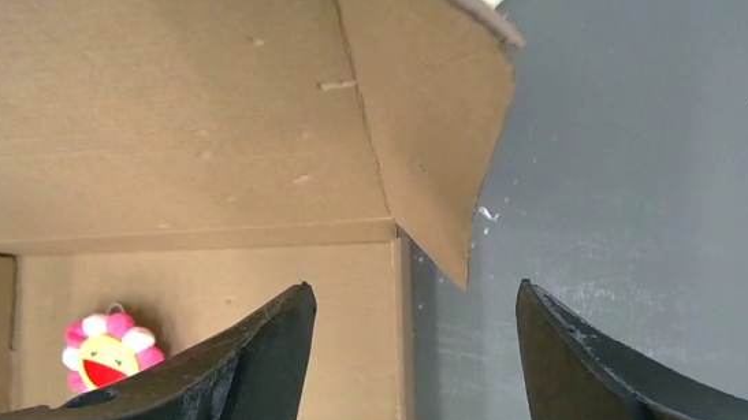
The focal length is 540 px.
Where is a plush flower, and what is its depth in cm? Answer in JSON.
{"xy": [107, 350], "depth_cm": 31.2}
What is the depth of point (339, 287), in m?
0.337
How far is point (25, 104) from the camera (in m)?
0.165
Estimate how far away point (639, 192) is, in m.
0.321
